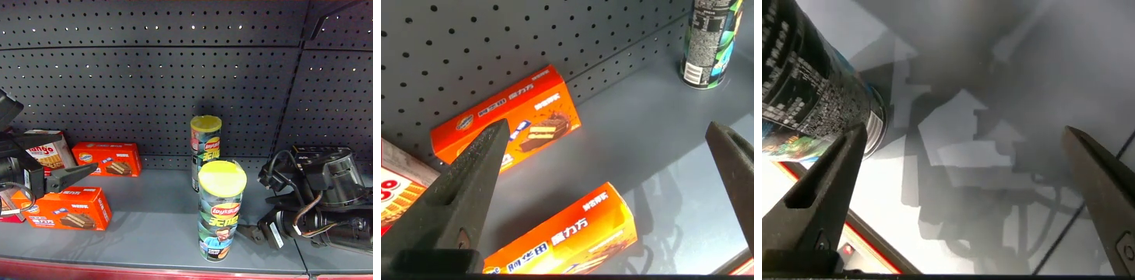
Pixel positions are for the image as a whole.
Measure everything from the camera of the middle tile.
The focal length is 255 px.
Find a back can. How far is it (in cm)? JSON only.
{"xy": [711, 39], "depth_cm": 30.4}
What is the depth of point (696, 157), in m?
0.33
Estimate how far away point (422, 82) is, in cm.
27.2
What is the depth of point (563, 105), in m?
0.34
